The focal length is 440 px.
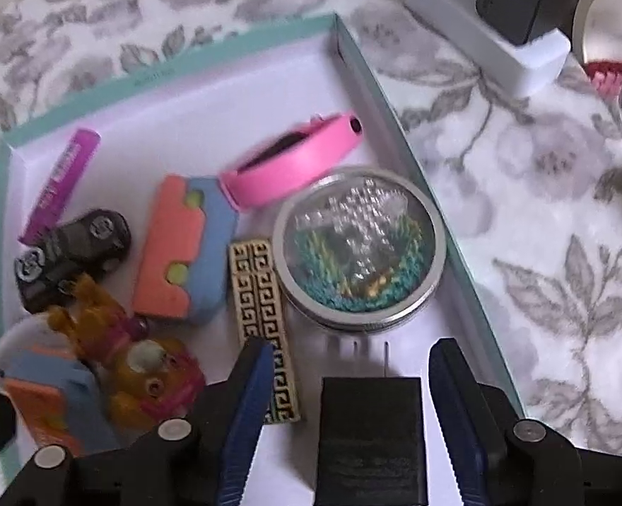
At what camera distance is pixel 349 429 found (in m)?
0.146

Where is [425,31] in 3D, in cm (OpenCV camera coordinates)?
(7.3, -14.4, 25.1)

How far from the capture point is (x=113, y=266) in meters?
0.206

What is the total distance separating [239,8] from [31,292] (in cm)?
23.2

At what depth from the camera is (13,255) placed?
21.3 centimetres

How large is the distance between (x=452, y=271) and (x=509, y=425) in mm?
106

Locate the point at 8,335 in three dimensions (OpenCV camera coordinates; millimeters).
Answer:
(-149, 41, 174)

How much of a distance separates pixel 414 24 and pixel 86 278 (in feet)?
0.809

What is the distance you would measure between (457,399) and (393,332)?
0.327 feet

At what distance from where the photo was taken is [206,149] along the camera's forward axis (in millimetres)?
230

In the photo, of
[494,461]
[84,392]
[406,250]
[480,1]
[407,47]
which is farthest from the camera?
[407,47]

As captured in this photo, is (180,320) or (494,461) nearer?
(494,461)

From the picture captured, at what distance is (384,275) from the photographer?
16.6 centimetres

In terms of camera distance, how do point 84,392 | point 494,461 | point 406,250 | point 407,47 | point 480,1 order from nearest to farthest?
1. point 494,461
2. point 84,392
3. point 406,250
4. point 480,1
5. point 407,47

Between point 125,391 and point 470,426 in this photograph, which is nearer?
point 470,426

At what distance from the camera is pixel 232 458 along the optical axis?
0.079 metres

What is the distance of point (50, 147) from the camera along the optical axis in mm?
241

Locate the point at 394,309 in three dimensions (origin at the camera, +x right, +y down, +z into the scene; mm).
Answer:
(30, 21, 155)

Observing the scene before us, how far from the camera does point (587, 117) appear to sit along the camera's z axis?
21.7 centimetres

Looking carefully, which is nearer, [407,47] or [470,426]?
[470,426]

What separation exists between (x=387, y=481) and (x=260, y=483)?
2.36 inches

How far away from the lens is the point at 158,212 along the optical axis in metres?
0.195

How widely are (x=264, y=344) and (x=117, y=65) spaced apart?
0.844 feet
